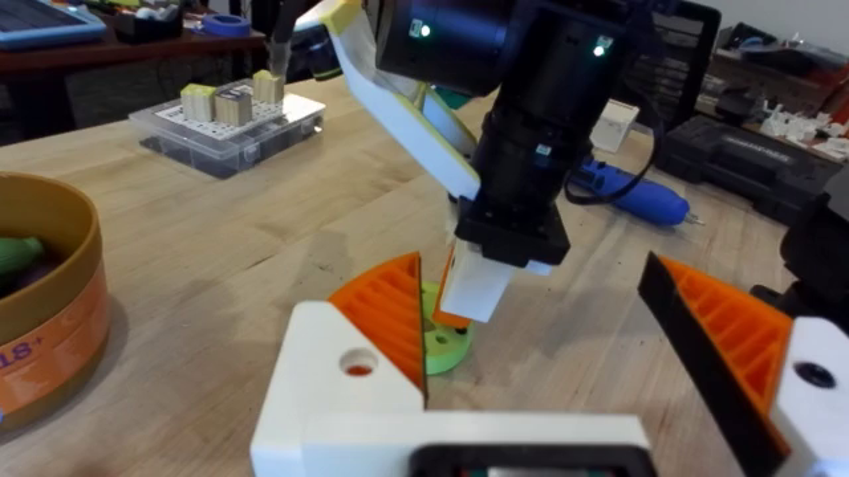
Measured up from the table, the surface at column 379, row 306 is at 20.2 centimetres.
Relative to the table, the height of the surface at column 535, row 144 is 18.5 centimetres.
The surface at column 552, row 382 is 0.0 centimetres above the table.
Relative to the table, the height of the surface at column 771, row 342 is 21.6 centimetres.
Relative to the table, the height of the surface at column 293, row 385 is 20.6 centimetres.
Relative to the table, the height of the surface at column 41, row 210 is 7.2 centimetres.
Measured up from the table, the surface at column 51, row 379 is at 3.1 centimetres.
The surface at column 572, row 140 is 18.9 centimetres above the table.
